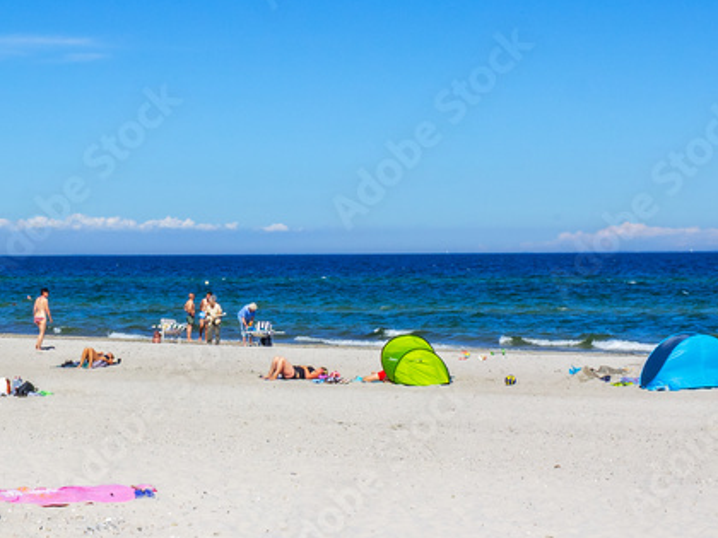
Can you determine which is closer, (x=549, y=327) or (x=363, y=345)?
(x=363, y=345)

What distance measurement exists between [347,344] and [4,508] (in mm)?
29173

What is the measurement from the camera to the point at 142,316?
178ft

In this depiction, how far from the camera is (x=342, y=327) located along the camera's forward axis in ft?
165

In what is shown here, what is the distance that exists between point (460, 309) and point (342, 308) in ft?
22.0

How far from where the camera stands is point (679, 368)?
991 inches

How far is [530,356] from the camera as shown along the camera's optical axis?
116 feet

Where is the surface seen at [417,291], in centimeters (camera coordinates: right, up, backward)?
(372, -140, -8043)

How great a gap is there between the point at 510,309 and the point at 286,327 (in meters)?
14.5

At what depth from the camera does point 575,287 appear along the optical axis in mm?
80123

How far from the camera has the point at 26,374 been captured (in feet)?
88.2

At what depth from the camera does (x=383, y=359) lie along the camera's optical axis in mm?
26617

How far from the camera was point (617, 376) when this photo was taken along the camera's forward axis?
28.7 m

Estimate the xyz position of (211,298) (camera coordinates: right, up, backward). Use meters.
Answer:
(-4.46, -0.88, -36.87)

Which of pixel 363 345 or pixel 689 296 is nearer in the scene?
pixel 363 345

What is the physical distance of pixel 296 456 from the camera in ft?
51.5

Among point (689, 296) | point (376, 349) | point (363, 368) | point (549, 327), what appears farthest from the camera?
point (689, 296)

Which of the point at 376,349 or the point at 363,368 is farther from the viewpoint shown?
the point at 376,349

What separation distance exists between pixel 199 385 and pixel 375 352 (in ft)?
35.4

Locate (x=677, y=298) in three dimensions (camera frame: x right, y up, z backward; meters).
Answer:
(17.20, -1.50, -69.17)

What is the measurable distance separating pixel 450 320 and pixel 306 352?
1953cm

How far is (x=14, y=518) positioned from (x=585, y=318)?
146ft

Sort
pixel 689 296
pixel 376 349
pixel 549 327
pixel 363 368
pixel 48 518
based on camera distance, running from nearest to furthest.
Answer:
pixel 48 518 → pixel 363 368 → pixel 376 349 → pixel 549 327 → pixel 689 296
